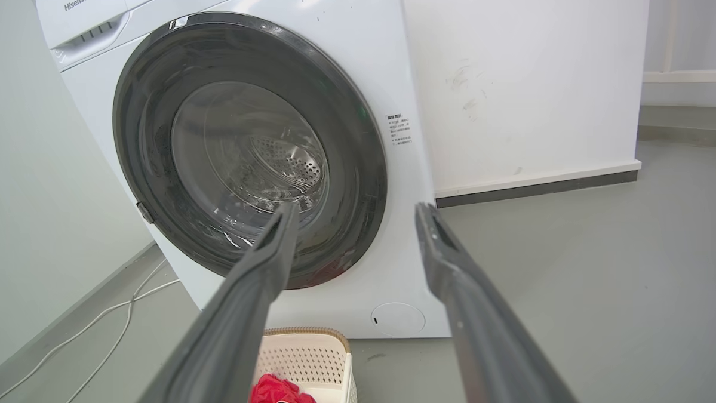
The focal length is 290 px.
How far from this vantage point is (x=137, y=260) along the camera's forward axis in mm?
1324

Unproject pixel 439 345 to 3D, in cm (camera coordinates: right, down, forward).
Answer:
(18.0, 32.1, 66.2)

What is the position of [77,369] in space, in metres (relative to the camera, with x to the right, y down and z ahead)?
(-0.878, 0.527, 0.870)

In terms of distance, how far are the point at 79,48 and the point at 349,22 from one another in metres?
0.457

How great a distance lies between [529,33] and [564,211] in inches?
21.94

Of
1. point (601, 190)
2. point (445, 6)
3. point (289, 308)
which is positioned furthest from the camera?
point (601, 190)

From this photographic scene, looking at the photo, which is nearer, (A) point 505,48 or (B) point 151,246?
(A) point 505,48

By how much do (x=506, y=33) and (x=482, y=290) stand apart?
3.346ft

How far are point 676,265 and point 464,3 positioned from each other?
2.835 feet

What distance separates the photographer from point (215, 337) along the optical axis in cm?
6.1

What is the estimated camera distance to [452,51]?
0.902m

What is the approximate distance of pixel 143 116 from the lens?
18.43 inches

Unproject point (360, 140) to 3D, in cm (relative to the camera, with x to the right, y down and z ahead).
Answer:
(0.3, -8.6, 41.1)

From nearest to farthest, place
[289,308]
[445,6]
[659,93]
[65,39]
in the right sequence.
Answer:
[65,39], [289,308], [445,6], [659,93]

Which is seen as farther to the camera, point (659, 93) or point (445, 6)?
point (659, 93)

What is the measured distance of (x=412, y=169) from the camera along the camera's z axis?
1.506 ft

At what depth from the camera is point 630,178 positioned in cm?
99.5

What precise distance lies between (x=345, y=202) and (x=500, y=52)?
754 mm

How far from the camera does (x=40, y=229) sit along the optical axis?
3.253 ft

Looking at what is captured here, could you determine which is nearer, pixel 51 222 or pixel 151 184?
pixel 151 184

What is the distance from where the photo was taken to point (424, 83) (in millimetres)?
951

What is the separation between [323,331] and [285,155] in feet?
1.137

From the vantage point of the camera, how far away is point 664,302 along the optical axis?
2.002 feet
